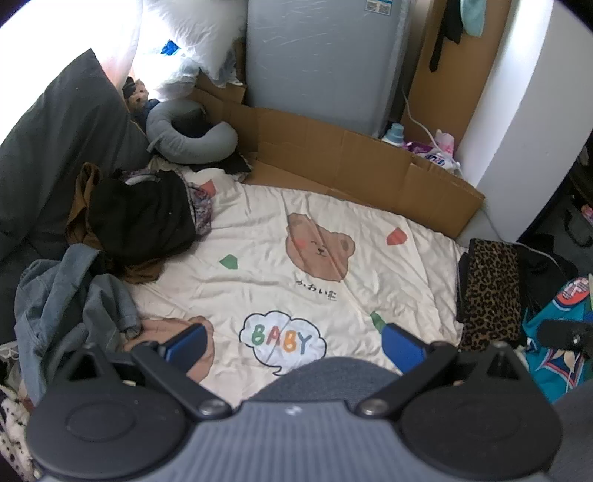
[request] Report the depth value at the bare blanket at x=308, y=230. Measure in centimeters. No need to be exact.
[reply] 74 centimeters
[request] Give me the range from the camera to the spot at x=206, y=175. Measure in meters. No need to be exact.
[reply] 0.75 meters
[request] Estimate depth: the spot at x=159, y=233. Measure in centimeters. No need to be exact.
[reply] 61 centimeters
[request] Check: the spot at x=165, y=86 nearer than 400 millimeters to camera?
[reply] no
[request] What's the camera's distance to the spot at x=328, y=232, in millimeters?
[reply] 750 millimeters
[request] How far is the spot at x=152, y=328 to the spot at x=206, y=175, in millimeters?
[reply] 456 millimeters
